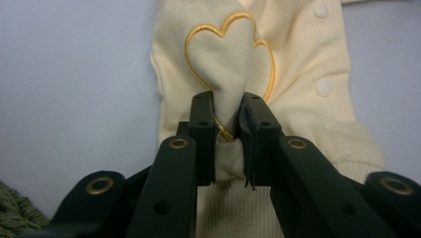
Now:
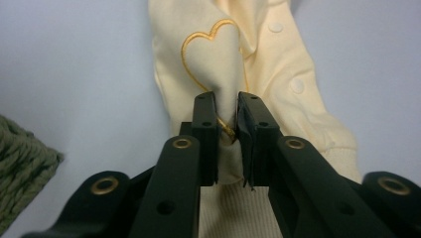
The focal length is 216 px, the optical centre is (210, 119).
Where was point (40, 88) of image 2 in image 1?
[36, 130]
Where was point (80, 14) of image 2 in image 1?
[84, 29]
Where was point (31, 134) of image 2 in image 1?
[25, 198]
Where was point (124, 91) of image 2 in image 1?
[141, 138]
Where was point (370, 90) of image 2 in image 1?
out of view
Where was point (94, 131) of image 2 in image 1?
hidden
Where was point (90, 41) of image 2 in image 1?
[97, 66]
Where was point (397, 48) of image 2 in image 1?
out of view
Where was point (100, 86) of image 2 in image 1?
[111, 130]
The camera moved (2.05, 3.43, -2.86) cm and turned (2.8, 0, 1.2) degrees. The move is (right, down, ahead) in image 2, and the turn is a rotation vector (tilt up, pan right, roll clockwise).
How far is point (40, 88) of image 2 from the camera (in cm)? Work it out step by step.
Same point in image 1: (36, 130)
Lens distortion: small
Without the rotation = (36, 130) rotated by (-2.8, 0, -1.2) degrees = (36, 144)
Disparity in y = 144 - 88 = 56 px
Pixels from centre = 144 - 119 = 25 px
Depth = (focal length * move down - pixels from centre * move ahead) / disparity = (216 * 3.43 - 25 * (-2.86)) / 56 = (740.88 - (-71.5)) / 56 = 812.38 / 56 = 14.5 cm
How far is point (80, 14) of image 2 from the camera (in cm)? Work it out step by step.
Same point in image 1: (84, 29)
Lens distortion: small
Without the rotation = (84, 29) rotated by (-2.8, 0, -1.2) degrees = (85, 44)
Disparity in y = 44 - 14 = 30 px
Pixels from centre = 44 - 119 = -75 px
Depth = (focal length * move down - pixels from centre * move ahead) / disparity = (216 * 3.43 - (-75) * (-2.86)) / 30 = (740.88 - 214.5) / 30 = 526.38 / 30 = 17.5 cm
